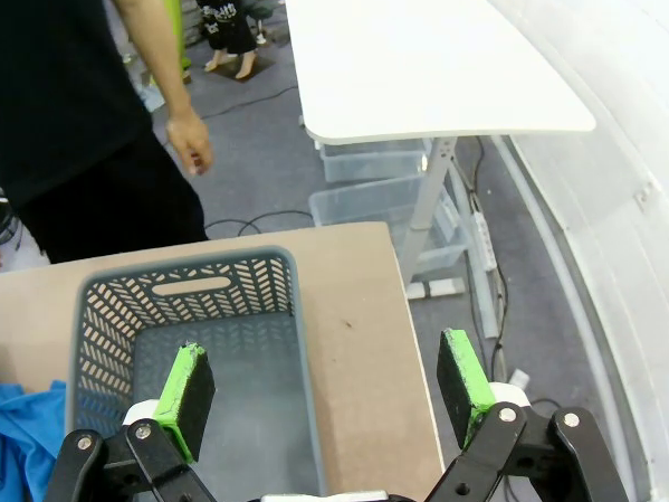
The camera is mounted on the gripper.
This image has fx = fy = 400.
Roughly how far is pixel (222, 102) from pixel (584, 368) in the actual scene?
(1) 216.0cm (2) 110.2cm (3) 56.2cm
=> 1
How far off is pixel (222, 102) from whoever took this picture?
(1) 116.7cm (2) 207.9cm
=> 2
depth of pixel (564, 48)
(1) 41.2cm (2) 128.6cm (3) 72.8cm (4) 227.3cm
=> 2
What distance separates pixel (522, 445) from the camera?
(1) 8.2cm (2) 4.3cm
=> 1
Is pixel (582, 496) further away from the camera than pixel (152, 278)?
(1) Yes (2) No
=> 2
